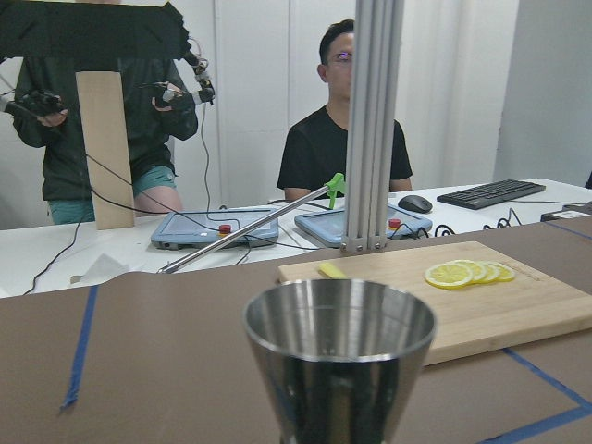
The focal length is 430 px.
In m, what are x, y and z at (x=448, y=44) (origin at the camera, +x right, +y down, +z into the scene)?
(0.906, -1.075, 2.568)

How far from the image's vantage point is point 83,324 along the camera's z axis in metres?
0.480

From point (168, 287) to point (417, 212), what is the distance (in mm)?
895

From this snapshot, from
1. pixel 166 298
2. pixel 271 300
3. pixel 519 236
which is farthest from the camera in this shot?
pixel 519 236

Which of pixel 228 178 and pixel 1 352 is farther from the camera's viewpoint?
pixel 228 178

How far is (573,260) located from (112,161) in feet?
3.357

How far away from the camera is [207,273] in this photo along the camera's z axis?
23.91 inches

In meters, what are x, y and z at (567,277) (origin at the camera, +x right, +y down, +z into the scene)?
(0.373, 0.074, 0.591)

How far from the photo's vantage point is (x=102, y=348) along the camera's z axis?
17.17 inches

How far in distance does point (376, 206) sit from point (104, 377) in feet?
1.423

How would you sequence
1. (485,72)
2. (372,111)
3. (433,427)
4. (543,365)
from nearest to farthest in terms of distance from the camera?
(433,427)
(543,365)
(372,111)
(485,72)

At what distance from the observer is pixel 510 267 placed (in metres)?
0.585

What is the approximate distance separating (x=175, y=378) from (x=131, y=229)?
32.34 inches

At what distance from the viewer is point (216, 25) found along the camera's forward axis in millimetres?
2306

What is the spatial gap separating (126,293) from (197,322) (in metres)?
0.126

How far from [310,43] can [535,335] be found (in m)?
2.389

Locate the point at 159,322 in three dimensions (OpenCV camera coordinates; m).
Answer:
(-0.153, 0.110, 0.482)

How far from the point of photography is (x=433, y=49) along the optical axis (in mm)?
2655

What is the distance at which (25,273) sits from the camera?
873 millimetres

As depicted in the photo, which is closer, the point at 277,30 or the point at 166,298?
the point at 166,298

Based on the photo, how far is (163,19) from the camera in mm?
1046

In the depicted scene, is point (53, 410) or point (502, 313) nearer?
point (53, 410)

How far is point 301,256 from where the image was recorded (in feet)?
2.150
